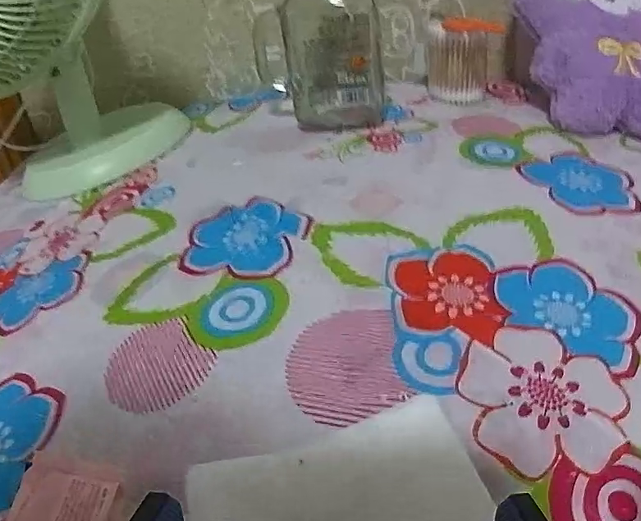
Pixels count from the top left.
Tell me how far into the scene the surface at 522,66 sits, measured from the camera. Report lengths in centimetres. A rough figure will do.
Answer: Looks like 47 cm.
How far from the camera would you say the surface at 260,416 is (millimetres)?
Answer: Around 181 mm.
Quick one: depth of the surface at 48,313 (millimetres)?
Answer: Close to 258 mm.
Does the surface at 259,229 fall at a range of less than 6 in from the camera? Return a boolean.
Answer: False
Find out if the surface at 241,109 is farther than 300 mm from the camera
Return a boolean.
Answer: True
